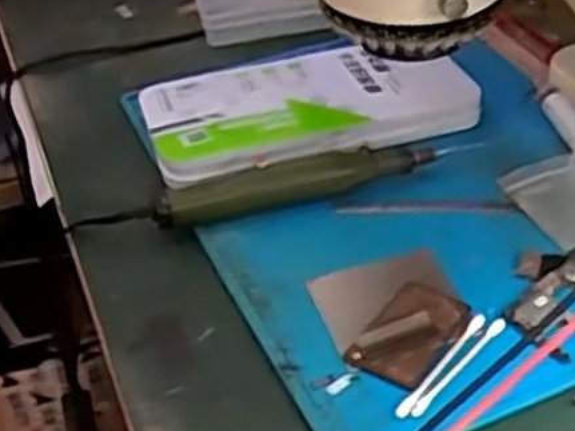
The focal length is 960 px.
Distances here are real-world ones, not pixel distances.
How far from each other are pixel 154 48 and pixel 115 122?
85 mm

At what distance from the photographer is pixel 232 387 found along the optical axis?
17.04 inches

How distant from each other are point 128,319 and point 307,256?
0.307 feet

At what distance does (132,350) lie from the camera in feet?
1.50

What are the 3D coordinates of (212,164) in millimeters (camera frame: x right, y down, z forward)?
(-41, -28, 536)

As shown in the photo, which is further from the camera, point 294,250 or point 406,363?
point 294,250

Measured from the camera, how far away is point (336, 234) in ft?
1.67

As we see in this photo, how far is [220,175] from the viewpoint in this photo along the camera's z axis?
0.53 metres

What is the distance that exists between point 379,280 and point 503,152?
0.13m

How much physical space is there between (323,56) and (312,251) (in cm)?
17.0

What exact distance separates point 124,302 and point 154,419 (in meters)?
0.08

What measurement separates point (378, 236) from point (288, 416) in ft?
0.42

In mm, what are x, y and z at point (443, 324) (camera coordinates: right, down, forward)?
(73, 51, 444)

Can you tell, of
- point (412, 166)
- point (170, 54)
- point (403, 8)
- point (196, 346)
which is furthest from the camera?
point (170, 54)

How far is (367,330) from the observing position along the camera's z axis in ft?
1.46

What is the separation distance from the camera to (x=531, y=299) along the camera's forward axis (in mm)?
452

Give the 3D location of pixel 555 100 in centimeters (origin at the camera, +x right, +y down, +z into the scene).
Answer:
(16.3, -7.0, 57.3)

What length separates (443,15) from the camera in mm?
414

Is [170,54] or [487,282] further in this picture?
[170,54]

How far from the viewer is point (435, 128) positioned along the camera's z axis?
56.4cm

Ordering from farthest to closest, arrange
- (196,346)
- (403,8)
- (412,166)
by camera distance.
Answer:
(412,166), (196,346), (403,8)

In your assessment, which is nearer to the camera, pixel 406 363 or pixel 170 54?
pixel 406 363

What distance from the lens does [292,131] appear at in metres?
0.55
